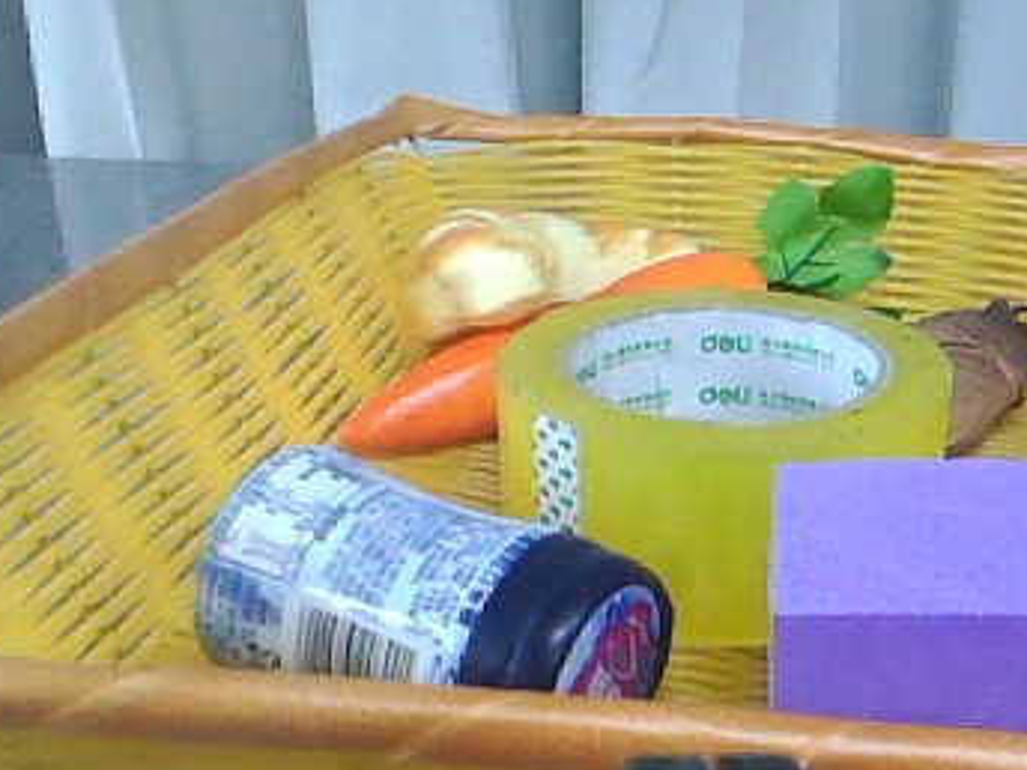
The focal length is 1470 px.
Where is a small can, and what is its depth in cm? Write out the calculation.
Pixel: (428, 580)
Edges: (208, 550), (669, 595)
Size in the image = √((669 - 208)² + (595 - 550)²) = 463 px
Real size ≈ 8.6 cm
Depth = focal length · real size / size in the image = 1470 · 8.6 / 463 = 27.3 cm
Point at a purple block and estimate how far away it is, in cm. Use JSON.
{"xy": [965, 595], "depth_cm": 22.8}
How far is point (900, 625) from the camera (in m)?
0.224
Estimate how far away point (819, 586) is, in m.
0.231
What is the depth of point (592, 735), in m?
0.180
